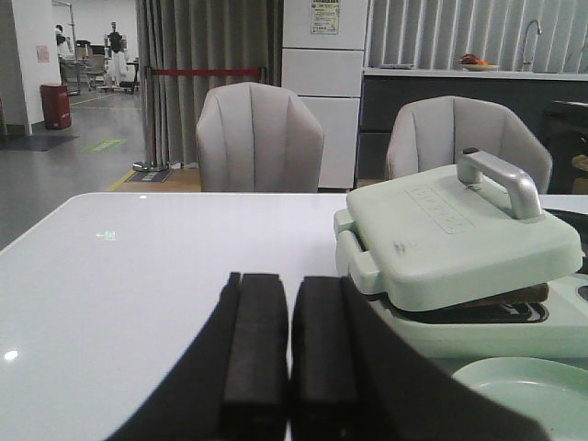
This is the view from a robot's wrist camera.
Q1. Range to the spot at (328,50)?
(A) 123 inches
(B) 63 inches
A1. (A)

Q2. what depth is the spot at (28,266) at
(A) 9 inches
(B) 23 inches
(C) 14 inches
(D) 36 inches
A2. (B)

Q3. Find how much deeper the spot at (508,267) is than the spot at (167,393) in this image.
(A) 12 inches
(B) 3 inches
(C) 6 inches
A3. (A)

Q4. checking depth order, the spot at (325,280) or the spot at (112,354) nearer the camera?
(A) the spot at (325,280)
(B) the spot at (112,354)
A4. (A)

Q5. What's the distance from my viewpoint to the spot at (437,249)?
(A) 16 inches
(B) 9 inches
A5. (A)

